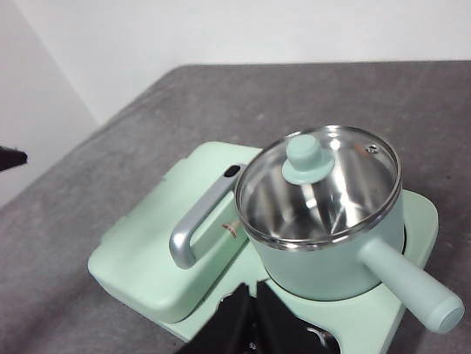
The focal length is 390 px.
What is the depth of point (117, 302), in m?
0.535
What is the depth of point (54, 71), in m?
1.226
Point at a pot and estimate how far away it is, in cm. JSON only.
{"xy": [318, 200], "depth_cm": 35.0}
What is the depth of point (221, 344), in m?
0.084
